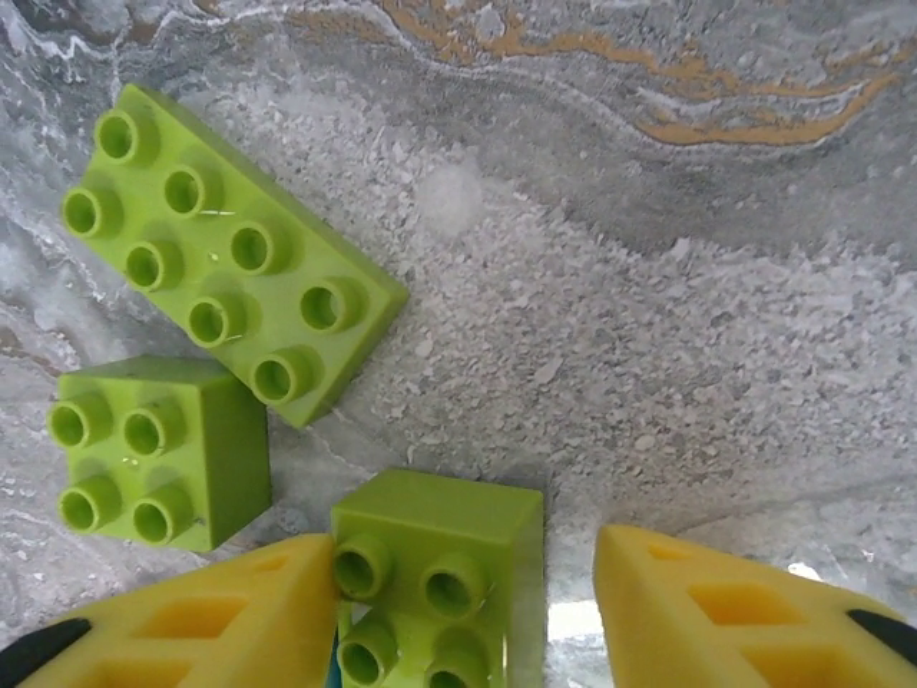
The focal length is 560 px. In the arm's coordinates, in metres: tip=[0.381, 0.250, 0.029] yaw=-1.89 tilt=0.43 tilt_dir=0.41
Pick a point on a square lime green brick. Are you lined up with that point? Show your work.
Square lime green brick: pixel (437, 575)
Where the gripper would land: (466, 556)
Offset right in the picture ~ -0.002 m
Offset up in the picture ~ 0.000 m
Picture right, in the arm's axes = (cos(yaw), sin(yaw)) = (cos(-1.89), sin(-1.89)) = (-0.314, -0.949)
Picture up, in the arm's axes = (-sin(yaw), cos(yaw)) = (0.949, -0.314)
Move = offset right * picture right + offset up * picture up = -0.002 * (-0.314, -0.949) + 0.000 * (0.949, -0.314) = (0.001, 0.002) m
New position = tip + move = (0.381, 0.250) + (0.001, 0.002) = (0.382, 0.252) m
Distance to move = sqrt(0.001**2 + 0.002**2) = 0.002 m
Lined up (within 0.02 m)? 0.002 < 0.02, so yes
